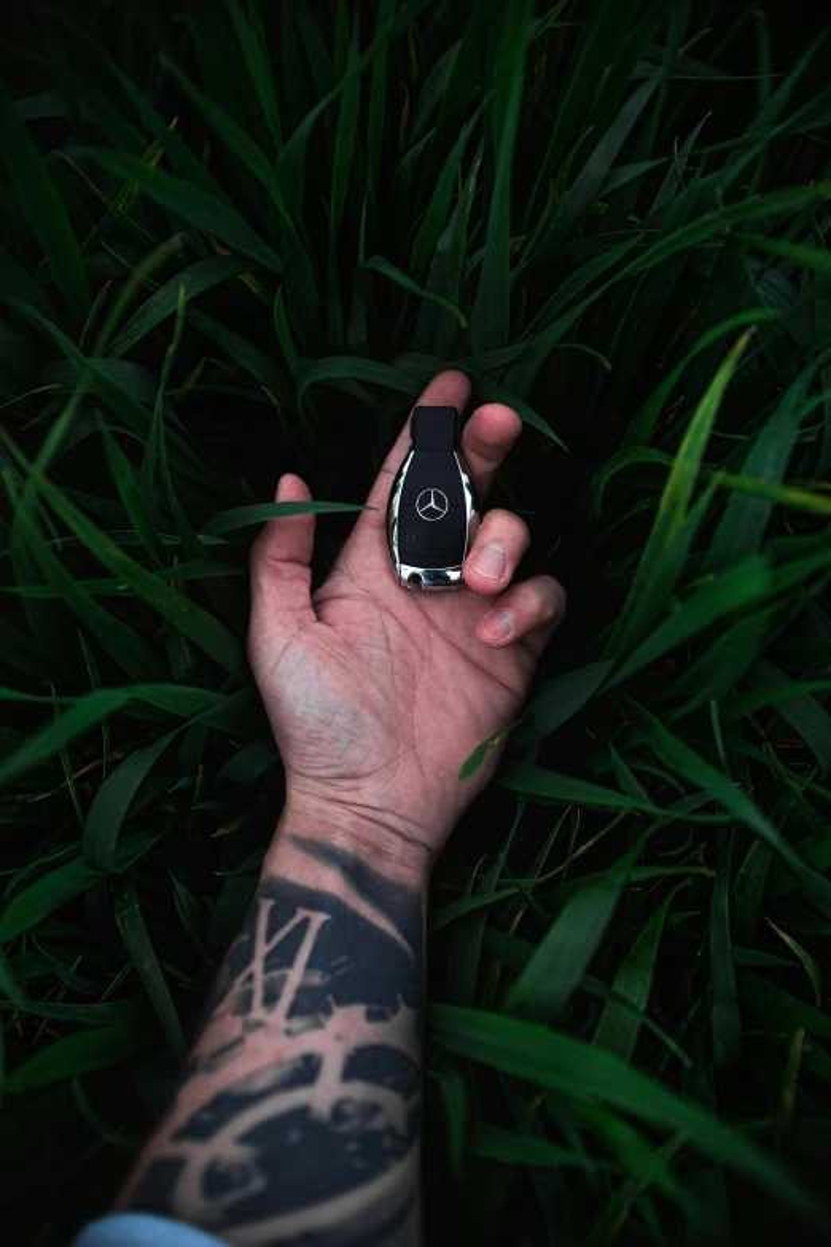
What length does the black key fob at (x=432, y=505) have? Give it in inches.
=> 2.9
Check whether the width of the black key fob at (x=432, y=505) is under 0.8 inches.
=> No
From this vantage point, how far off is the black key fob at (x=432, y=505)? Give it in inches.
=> 16.2
